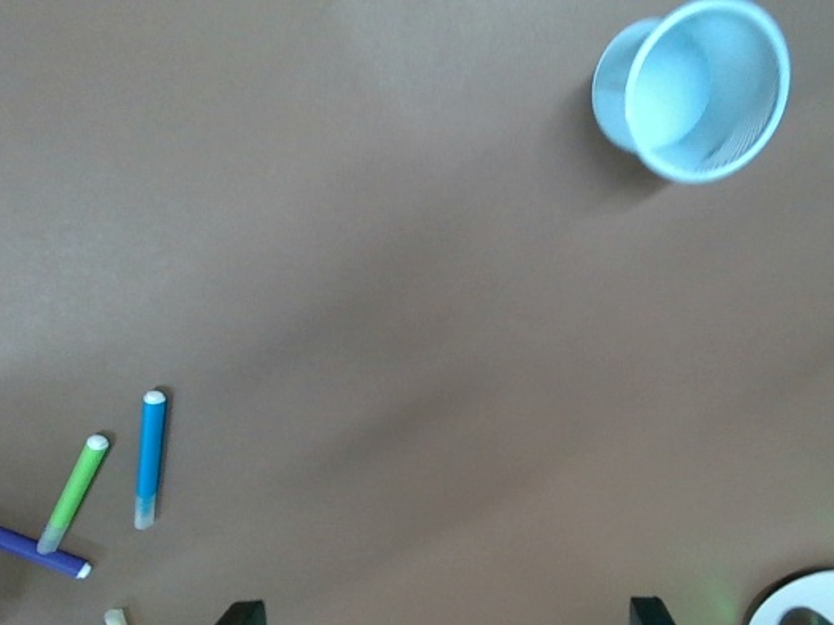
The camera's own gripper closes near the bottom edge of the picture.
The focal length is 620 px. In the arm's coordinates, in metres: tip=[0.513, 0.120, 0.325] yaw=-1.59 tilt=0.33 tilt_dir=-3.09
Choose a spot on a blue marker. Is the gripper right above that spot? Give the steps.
Blue marker: pixel (155, 401)
Going straight down, the gripper lands at: (457, 274)
Offset right in the picture ≈ -0.239 m
Offset up in the picture ≈ -0.092 m
Picture right, in the arm's axes = (cos(yaw), sin(yaw)) = (cos(-1.59), sin(-1.59)) = (-0.019, -1.000)
Picture up, in the arm's axes = (-sin(yaw), cos(yaw)) = (1.000, -0.019)
Move = offset right × picture right + offset up × picture up = -0.239 × (-0.019, -1.000) + (-0.092) × (1.000, -0.019) = (-0.087, 0.241) m
New position = tip + move = (0.513, 0.120) + (-0.087, 0.241) = (0.426, 0.361) m
Distance to move = √((-0.087)² + 0.241²) = 0.256 m
Lined up (within 0.02 m)? 0.256 ≥ 0.02, so no
